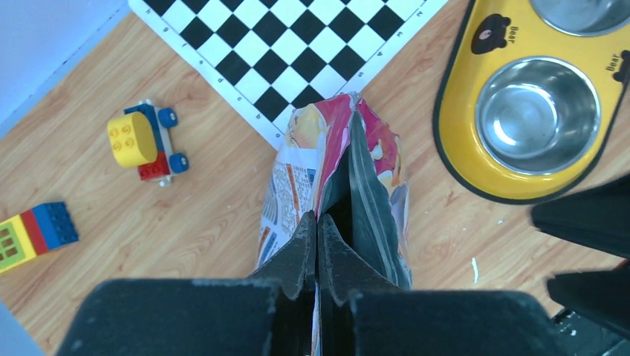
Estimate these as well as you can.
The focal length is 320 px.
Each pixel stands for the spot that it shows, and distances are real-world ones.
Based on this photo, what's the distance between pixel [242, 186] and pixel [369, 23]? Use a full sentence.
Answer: From pixel [242, 186] to pixel [369, 23] it is 11.1 inches.
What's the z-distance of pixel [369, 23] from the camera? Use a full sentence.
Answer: In this image, the depth of pixel [369, 23] is roughly 16.9 inches.
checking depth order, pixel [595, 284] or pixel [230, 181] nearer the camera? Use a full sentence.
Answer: Of the two, pixel [595, 284] and pixel [230, 181], the one nearest the camera is pixel [595, 284].
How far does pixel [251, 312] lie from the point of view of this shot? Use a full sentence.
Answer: Looking through the camera, pixel [251, 312] is about 1.3 inches away.
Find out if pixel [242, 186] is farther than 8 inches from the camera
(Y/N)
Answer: Y
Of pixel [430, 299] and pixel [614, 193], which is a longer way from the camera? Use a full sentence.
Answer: Measured from the camera, the farther of pixel [430, 299] and pixel [614, 193] is pixel [614, 193].
